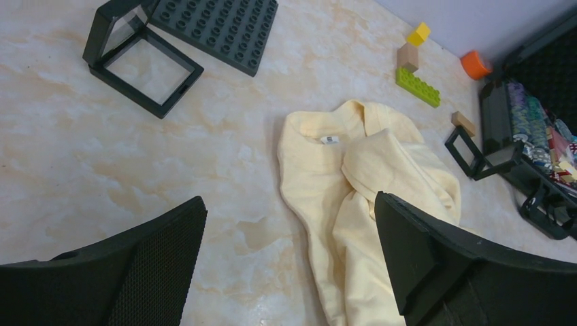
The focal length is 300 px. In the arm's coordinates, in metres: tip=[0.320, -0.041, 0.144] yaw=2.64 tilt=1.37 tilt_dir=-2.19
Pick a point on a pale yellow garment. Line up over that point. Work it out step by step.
Pale yellow garment: at (335, 174)
Where the gripper would land: (218, 244)
Error right in the picture ≈ 0.122 m
Error up in the picture ≈ 0.088 m
Picture right, in the arm's axes = (cos(yaw), sin(yaw)) = (cos(2.64), sin(2.64)) = (-0.877, 0.481)
Picture up, in the arm's axes = (-sin(yaw), cos(yaw)) = (-0.481, -0.877)
Move = error right * picture right + error up * picture up = 0.122 * (-0.877, 0.481) + 0.088 * (-0.481, -0.877) = (-0.149, -0.018) m
New position = tip + move = (0.320, -0.041) + (-0.149, -0.018) = (0.171, -0.059) m
Length of the move = sqrt((-0.149)^2 + (-0.018)^2) = 0.150 m
Lined up already (within 0.02 m)? 0.150 >= 0.02, so no
